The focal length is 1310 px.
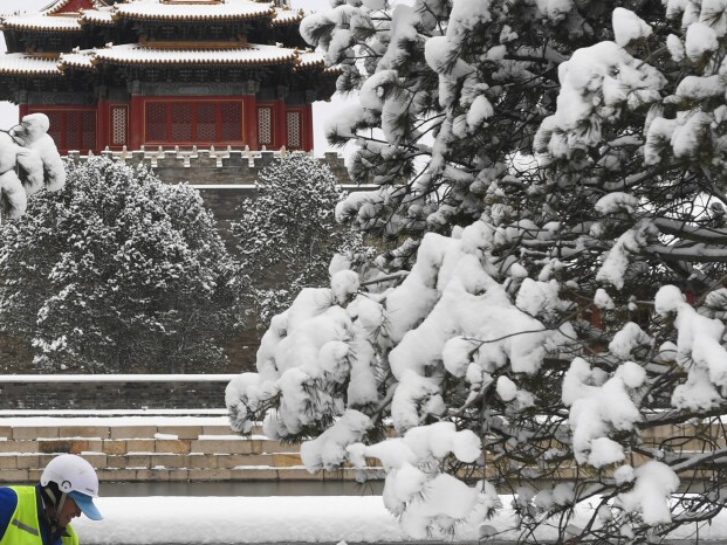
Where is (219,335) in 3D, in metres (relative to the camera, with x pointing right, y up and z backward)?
(-2.33, -1.01, -21.14)

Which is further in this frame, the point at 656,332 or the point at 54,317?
the point at 54,317

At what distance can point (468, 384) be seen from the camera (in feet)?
12.3

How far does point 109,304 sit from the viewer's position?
19443 mm

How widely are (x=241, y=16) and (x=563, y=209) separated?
25.9m

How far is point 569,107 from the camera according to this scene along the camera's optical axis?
3544 millimetres

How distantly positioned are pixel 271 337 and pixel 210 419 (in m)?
8.35

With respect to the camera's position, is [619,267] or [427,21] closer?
[619,267]

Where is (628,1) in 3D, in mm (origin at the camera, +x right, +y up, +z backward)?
(812, 842, -4210)

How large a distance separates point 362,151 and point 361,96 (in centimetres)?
38

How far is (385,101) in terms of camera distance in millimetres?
4802

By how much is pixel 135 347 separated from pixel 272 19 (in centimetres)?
1285

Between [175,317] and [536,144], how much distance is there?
16.9 meters

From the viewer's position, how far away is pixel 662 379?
3.84m

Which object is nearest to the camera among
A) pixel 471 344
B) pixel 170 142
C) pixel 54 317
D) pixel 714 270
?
pixel 471 344

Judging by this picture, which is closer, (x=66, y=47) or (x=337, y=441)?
(x=337, y=441)

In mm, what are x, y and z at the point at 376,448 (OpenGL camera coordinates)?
(31, -471, -3557)

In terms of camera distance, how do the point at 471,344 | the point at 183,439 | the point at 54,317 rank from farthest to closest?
1. the point at 54,317
2. the point at 183,439
3. the point at 471,344

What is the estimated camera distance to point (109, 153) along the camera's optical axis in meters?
25.9

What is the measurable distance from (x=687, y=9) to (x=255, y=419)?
187 centimetres

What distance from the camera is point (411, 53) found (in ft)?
15.1

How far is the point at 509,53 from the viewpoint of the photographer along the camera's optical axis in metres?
4.53

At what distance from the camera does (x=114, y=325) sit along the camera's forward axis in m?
19.5
